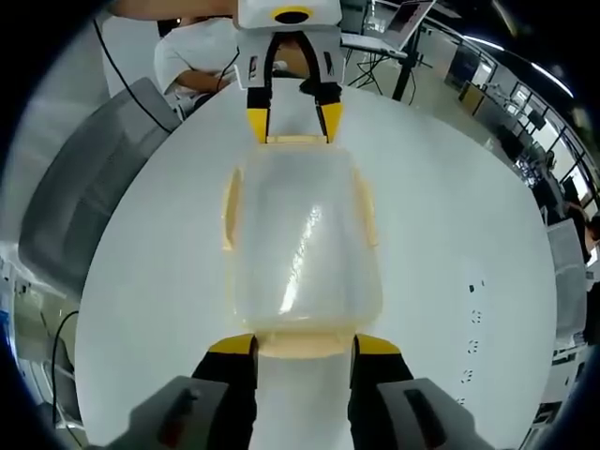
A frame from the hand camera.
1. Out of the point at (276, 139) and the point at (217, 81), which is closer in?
The point at (276, 139)
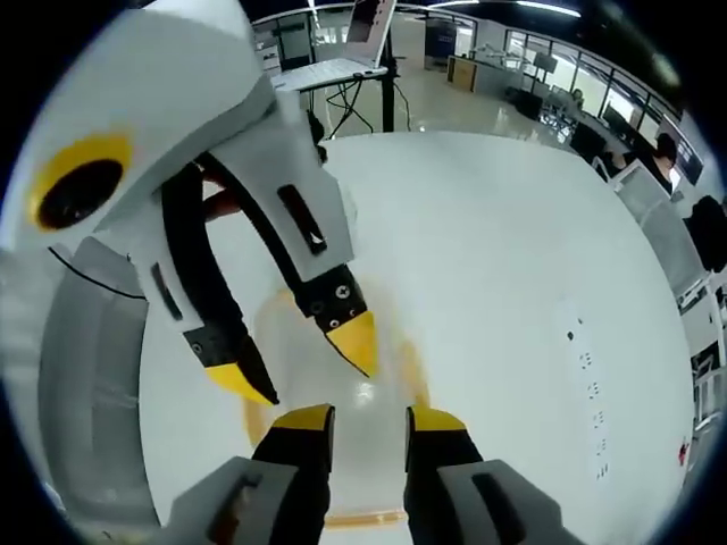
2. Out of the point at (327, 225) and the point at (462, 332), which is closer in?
The point at (327, 225)
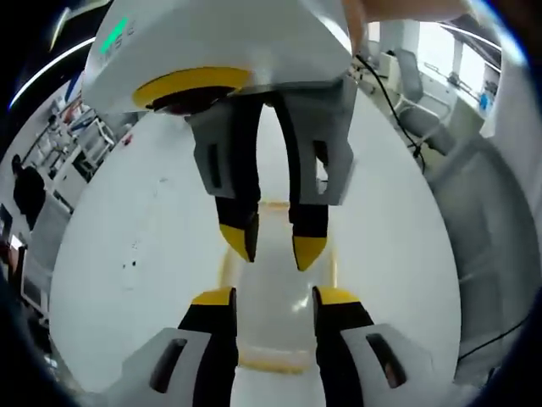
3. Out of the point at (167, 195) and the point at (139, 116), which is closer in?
The point at (167, 195)
